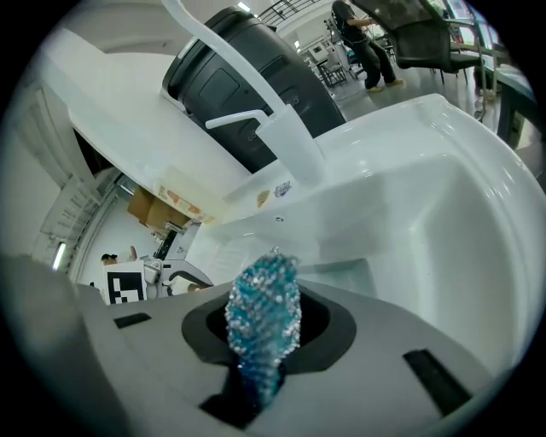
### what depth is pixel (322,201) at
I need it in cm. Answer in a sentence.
The depth is 17.9 cm.

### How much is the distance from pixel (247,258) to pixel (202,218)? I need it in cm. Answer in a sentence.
My estimate is 18.7 cm.

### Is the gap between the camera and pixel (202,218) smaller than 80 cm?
Yep.

